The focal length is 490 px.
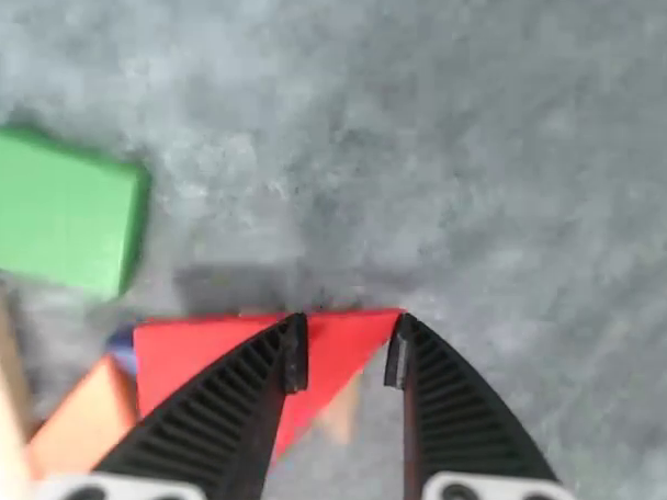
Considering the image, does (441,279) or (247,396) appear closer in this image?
(247,396)

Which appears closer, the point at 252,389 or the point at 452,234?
the point at 252,389

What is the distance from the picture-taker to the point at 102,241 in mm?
123

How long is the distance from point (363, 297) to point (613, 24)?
0.09 m

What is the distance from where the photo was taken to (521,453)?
0.275 ft

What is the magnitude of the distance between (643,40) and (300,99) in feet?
0.25

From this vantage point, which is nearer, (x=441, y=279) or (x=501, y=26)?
(x=501, y=26)

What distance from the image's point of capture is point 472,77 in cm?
11.0

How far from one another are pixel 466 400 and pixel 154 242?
86mm

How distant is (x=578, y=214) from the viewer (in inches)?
4.80

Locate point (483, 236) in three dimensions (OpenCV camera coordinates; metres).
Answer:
(0.038, -0.003, 0.125)

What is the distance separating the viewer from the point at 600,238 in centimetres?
12.4

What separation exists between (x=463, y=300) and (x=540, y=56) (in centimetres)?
6.2

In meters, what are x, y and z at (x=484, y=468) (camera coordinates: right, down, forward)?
(0.025, 0.036, 0.081)

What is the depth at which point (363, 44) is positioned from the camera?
0.11 meters

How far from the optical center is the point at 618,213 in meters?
0.12

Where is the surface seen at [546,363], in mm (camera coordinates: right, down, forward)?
(61, 32, 141)

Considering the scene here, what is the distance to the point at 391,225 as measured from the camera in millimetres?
125

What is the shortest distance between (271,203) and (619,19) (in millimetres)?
87

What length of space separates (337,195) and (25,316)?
9.5 centimetres

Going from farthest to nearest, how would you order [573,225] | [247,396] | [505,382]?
[505,382] > [573,225] > [247,396]

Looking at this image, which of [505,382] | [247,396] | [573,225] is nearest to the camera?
[247,396]

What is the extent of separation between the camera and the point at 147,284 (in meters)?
0.14
